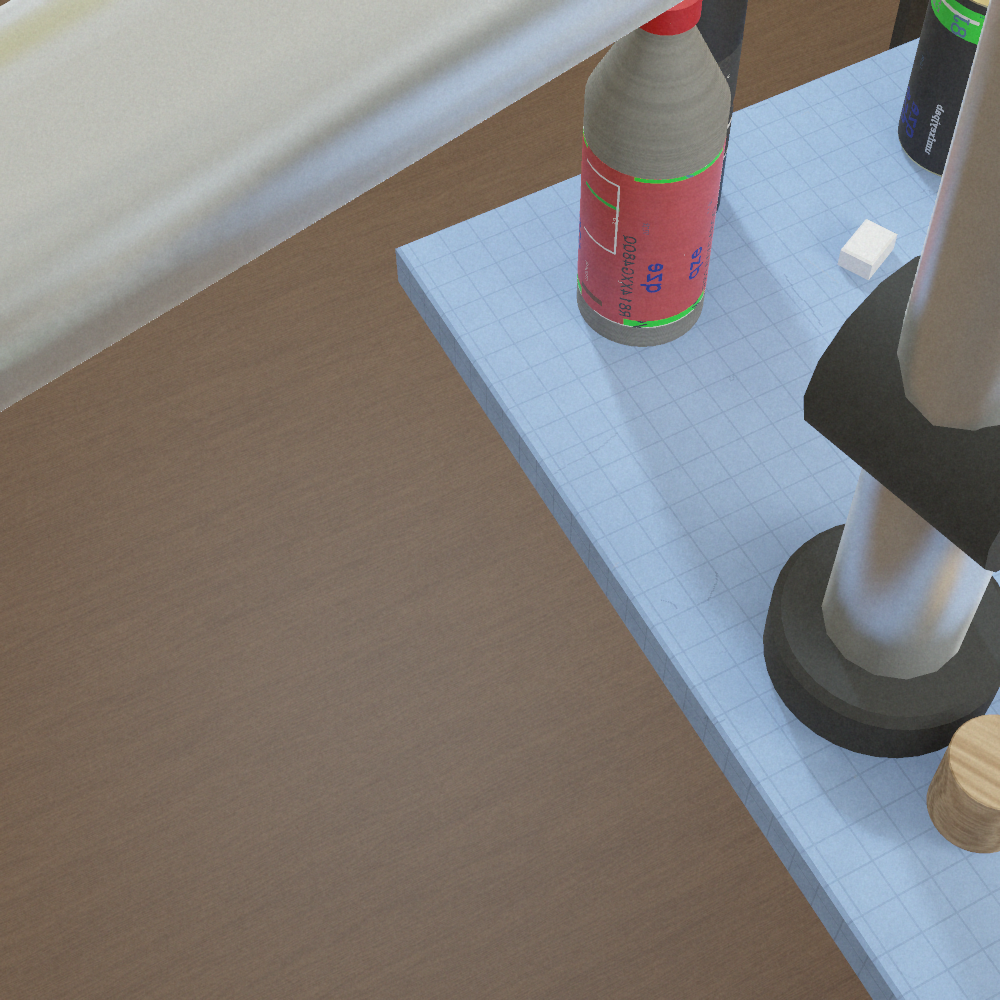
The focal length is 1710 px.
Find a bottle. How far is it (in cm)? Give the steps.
Pixel: (650, 180)
Edge pixels: (581, 169), (720, 175)
Size in pixels = sqrt((720 - 581)**2 + (175 - 169)**2) = 139 px
Real size ~ 6.3 cm
Distance from the camera = focal length * real size / size in pixels = 1710 * 6.3 / 139 = 77.5 cm
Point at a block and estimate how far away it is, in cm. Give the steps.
Pixel: (867, 249)
Edge pixels: (850, 270), (883, 228)
Size in pixels = sqrt((883 - 850)**2 + (270 - 228)**2) = 53 px
Real size ~ 2.8 cm
Distance from the camera = focal length * real size / size in pixels = 1710 * 2.8 / 53 = 90.3 cm
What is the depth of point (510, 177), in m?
2.171
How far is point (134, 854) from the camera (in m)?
1.673
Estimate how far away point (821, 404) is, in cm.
60.2
